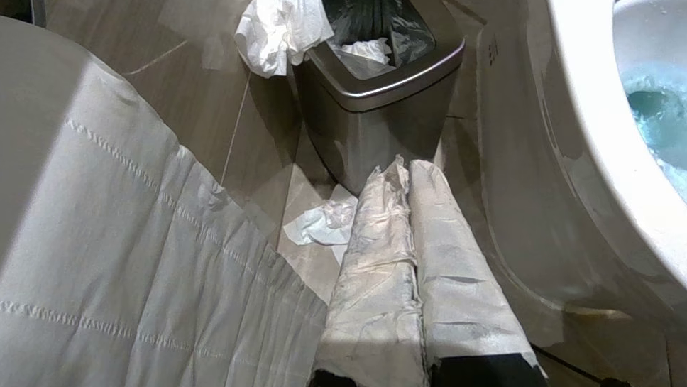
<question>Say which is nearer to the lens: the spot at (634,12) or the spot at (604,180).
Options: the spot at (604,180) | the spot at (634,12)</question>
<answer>the spot at (604,180)</answer>
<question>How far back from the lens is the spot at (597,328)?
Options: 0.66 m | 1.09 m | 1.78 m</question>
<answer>0.66 m</answer>
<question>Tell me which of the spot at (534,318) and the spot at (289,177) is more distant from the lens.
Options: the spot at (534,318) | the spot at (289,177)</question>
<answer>the spot at (289,177)</answer>
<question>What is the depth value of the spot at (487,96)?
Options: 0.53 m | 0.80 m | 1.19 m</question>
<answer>0.80 m</answer>
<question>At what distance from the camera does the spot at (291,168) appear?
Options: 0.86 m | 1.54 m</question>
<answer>0.86 m</answer>
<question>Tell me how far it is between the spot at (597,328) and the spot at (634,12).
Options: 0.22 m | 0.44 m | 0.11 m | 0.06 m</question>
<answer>0.44 m</answer>
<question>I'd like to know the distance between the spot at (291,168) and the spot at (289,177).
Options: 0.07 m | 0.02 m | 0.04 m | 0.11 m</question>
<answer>0.02 m</answer>
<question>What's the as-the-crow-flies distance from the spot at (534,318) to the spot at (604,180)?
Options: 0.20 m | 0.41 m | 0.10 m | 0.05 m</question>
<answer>0.41 m</answer>
